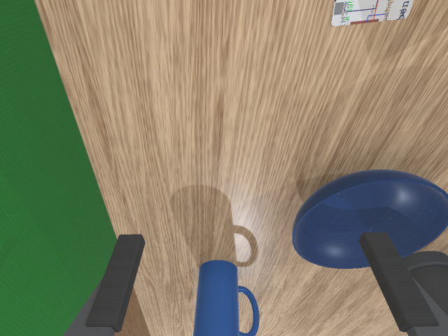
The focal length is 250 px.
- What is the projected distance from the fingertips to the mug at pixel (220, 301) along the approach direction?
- 8.3 cm.
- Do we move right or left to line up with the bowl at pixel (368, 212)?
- Right.
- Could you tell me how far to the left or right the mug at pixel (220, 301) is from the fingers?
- Left 1.7 cm.
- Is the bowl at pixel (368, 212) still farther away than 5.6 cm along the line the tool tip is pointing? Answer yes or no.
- Yes.
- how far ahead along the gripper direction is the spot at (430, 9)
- 14.3 cm.
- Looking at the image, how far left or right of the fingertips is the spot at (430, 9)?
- Right 13.3 cm.
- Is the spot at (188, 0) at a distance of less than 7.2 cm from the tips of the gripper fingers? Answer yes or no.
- No.
